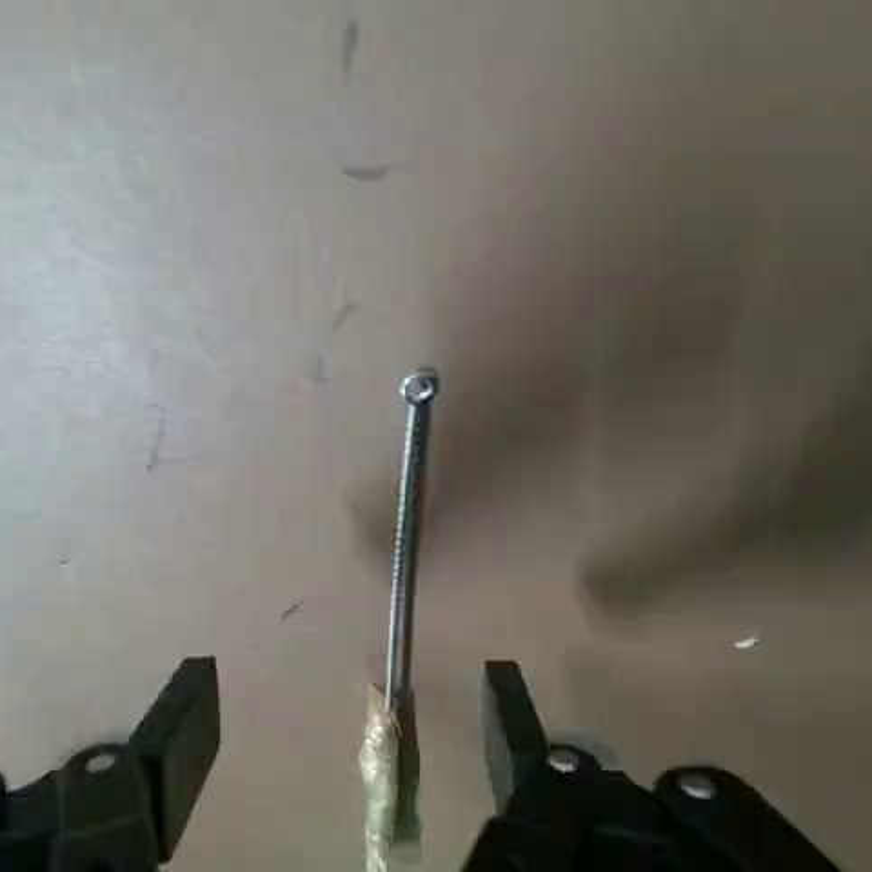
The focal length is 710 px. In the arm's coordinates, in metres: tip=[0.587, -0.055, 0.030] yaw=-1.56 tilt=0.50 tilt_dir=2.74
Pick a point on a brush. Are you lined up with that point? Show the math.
Brush: pixel (407, 547)
Where the gripper would land: (383, 594)
Error right in the picture ≈ 0.006 m
Error up in the picture ≈ 0.017 m
Picture right, in the arm's axes = (cos(yaw), sin(yaw)) = (cos(-1.56), sin(-1.56)) = (0.011, -1.000)
Picture up, in the arm's axes = (-sin(yaw), cos(yaw)) = (1.000, 0.011)
Move = error right · picture right + error up · picture up = 0.006 · (0.011, -1.000) + 0.017 · (1.000, 0.011) = (0.017, -0.006) m
Goal = tip + move = (0.587, -0.055) + (0.017, -0.006) = (0.604, -0.061) m
Distance to move = √(0.017² + (-0.006)²) = 0.018 m
Lined up (within 0.02 m)? 0.018 < 0.02, so yes
